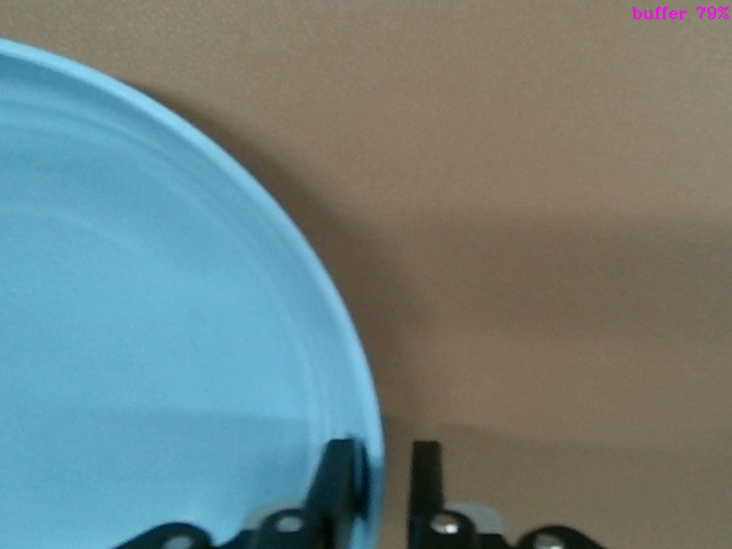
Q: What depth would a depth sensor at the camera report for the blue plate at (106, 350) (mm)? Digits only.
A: 174
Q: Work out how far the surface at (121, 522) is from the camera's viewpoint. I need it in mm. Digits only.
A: 185
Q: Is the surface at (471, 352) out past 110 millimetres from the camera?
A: yes
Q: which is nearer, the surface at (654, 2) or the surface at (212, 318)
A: surface at (654, 2)
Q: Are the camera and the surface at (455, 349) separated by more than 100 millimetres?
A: yes
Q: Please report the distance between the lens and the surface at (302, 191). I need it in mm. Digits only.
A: 163
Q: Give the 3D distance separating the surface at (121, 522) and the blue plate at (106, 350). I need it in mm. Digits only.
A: 51
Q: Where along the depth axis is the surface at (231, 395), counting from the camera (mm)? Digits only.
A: 173
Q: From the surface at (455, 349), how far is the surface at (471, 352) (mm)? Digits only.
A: 4
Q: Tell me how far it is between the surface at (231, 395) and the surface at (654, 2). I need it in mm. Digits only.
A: 148
